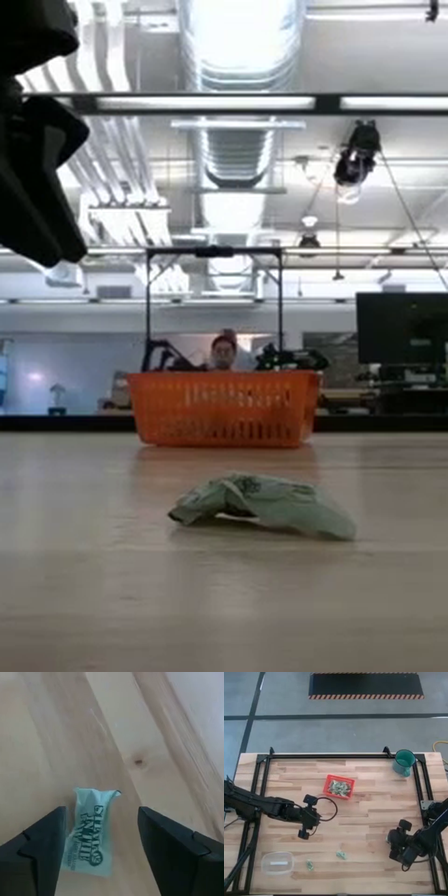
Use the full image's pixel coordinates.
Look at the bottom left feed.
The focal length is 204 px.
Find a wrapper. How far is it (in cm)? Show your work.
Pixel: (90, 830)
Endpoints: (85, 873), (95, 788)
Span in the image = sqrt((95 - 85)**2 + (873 - 788)**2) = 86 px
Physical span ~ 4.7 cm
Depth = focal length * physical span / span in the image = 204 * 4.7 / 86 = 11.1 cm
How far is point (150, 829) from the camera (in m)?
0.09
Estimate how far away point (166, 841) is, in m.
0.08
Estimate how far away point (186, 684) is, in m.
0.14
